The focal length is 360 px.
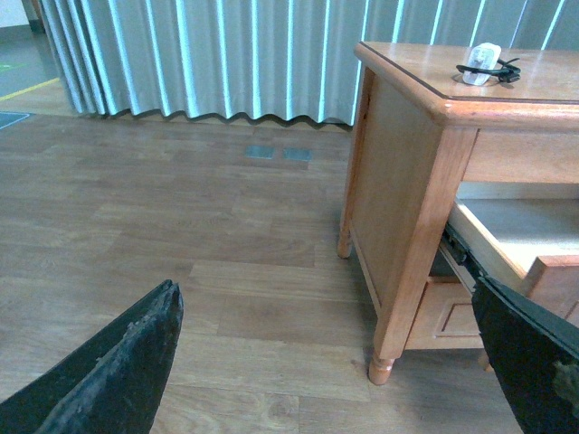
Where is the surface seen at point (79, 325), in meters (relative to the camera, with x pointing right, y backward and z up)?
(-0.455, -0.776, -0.225)

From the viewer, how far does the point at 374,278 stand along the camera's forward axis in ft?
2.300

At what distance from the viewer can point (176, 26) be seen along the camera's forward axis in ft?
5.582

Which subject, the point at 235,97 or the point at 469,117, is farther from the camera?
the point at 235,97

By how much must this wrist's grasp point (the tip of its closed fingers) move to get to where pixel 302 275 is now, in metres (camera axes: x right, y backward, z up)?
(0.025, -0.833, -0.119)

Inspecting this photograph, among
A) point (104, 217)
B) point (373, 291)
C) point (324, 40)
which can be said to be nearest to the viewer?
point (373, 291)

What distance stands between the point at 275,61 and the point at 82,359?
1920 millimetres

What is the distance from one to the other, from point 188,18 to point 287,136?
2.348 ft

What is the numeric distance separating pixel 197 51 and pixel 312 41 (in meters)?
0.569

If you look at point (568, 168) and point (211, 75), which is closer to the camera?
point (568, 168)

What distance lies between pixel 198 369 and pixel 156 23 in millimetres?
1653

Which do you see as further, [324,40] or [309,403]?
[324,40]

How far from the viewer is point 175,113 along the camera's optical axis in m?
2.043

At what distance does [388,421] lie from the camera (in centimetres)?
61.4

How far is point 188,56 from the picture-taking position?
5.877 feet

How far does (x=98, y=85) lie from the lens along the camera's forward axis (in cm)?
186.9

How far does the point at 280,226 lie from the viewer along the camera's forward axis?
1123 millimetres

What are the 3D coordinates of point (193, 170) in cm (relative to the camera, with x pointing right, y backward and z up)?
(-38.6, -145.3, 20.9)

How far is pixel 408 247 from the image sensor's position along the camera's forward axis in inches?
18.84

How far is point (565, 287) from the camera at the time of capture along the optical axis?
32.8 cm

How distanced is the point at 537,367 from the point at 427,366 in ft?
2.343

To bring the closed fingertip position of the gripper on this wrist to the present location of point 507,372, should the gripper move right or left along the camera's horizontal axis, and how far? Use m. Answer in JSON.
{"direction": "right", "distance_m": 0.042}

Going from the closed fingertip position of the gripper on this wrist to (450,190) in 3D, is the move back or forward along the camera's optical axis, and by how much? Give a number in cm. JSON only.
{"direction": "forward", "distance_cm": 30.8}

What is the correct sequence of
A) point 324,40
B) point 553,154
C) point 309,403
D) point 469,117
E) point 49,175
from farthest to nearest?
point 324,40 → point 49,175 → point 309,403 → point 553,154 → point 469,117

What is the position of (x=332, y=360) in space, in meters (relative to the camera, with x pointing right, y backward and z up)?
(0.087, -0.717, -0.275)

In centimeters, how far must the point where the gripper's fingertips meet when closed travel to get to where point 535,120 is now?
36.4

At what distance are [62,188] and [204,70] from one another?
92.7 cm
